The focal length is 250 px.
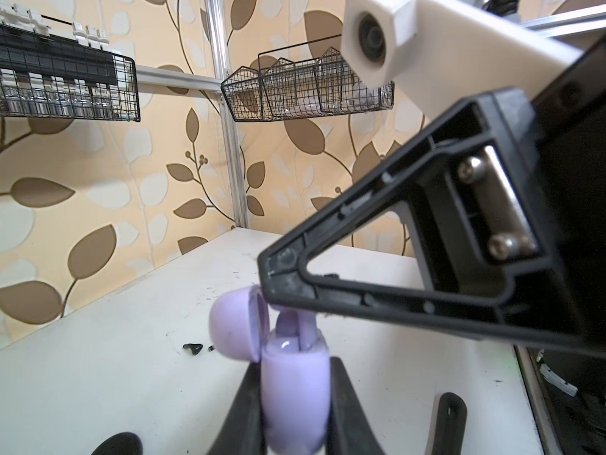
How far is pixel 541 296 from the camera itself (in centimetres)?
6.5

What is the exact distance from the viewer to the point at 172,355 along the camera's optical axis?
36.7 centimetres

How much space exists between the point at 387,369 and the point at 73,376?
16.91 inches

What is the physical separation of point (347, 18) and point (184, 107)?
0.674 m

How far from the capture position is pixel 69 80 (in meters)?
0.338

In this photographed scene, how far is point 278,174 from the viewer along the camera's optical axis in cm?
79.3

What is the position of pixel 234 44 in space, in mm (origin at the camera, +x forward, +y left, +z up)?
(725, 199, 493)

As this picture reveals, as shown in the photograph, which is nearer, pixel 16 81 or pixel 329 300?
pixel 329 300

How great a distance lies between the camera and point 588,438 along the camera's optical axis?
24.6cm

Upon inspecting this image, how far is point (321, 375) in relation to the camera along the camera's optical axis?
2.70 inches

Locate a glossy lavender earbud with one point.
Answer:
(295, 327)

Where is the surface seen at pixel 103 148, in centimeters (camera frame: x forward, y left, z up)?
(51.8, 41.8, 15.3)

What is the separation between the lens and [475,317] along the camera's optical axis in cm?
6.8

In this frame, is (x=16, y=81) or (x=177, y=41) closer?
(x=16, y=81)

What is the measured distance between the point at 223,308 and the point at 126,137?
0.634 m

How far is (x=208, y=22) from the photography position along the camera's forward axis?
70.7 cm

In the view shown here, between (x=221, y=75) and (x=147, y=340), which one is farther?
(x=221, y=75)

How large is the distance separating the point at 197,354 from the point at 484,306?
395mm
